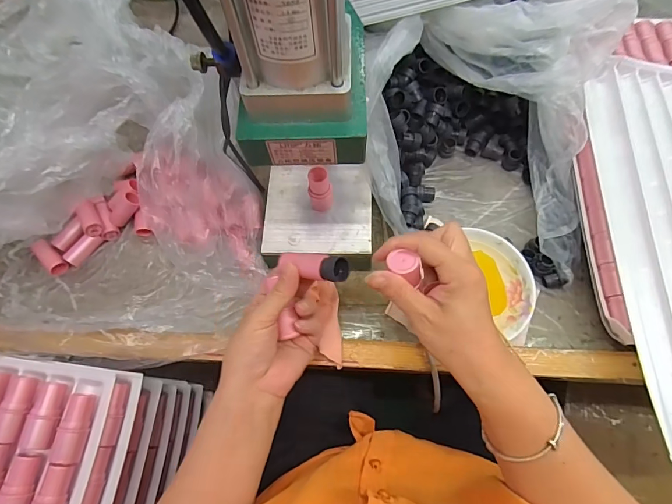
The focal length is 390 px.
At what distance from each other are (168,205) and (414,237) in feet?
0.91

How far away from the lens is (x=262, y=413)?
0.32m

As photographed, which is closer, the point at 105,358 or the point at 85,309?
the point at 105,358

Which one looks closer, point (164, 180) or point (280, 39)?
point (280, 39)

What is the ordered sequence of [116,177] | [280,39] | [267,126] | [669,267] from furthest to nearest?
1. [116,177]
2. [669,267]
3. [267,126]
4. [280,39]

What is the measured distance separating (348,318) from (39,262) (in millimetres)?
389

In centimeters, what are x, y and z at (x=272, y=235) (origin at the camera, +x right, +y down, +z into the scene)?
(-7.1, -1.9, 43.9)

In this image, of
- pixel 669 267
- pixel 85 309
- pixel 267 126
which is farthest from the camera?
pixel 85 309

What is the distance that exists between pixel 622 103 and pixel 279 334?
45.8cm

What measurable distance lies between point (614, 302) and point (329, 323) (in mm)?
287

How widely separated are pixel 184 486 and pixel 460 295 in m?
0.26

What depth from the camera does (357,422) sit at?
0.44 meters

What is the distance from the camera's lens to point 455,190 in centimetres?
50.3

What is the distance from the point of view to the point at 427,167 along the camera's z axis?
0.51 m

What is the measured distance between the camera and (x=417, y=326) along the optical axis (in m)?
0.29

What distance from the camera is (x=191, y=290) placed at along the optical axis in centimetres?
46.4

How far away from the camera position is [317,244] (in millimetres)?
431

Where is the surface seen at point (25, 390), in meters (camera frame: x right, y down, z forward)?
(-0.292, 0.131, 0.369)

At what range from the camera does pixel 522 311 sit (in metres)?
0.42

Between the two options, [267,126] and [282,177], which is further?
[282,177]

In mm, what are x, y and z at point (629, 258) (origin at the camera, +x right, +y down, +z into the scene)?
(290, 6, 389)

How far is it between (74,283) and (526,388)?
0.49 meters

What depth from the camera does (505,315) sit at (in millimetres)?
428
